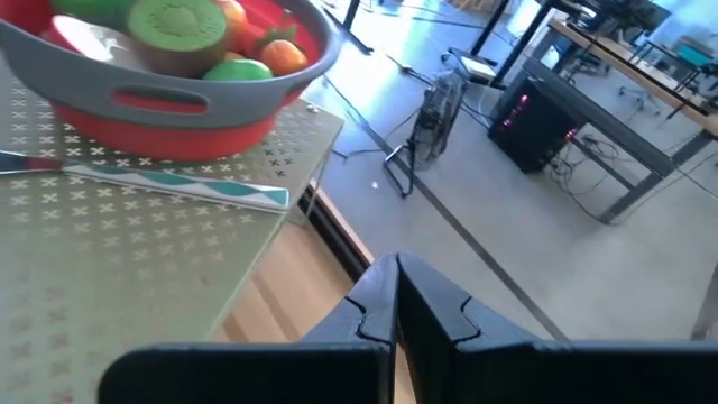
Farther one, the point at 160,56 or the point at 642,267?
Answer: the point at 642,267
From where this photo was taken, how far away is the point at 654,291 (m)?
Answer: 2.26m
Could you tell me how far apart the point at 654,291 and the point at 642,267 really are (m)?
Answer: 0.18m
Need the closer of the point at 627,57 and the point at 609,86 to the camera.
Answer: the point at 627,57
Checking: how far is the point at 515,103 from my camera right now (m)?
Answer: 2.64m
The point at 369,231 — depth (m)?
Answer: 1.67m
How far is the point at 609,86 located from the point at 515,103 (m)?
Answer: 1.46m
